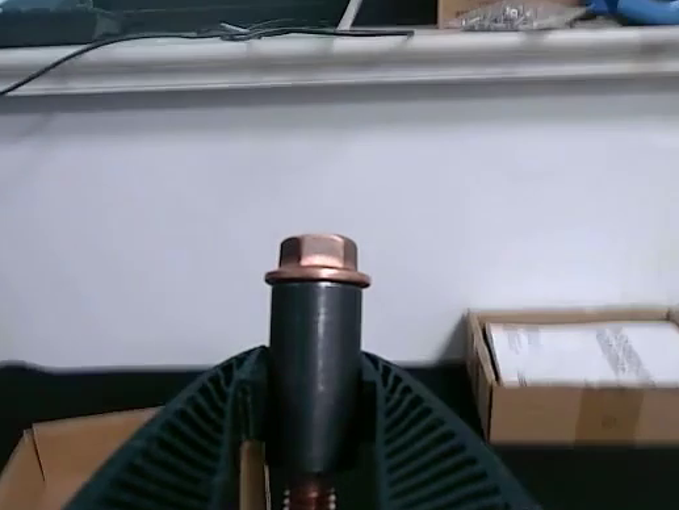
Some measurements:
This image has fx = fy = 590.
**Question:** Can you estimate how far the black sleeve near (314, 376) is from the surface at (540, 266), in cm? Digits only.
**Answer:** 41.3

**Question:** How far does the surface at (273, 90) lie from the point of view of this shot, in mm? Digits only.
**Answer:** 436

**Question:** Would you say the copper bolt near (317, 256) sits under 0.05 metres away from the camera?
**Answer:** no

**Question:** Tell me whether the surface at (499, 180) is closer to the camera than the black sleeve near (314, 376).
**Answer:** no

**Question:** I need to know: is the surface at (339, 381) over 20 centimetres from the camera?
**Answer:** no

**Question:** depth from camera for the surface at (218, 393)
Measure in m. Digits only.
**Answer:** 0.112

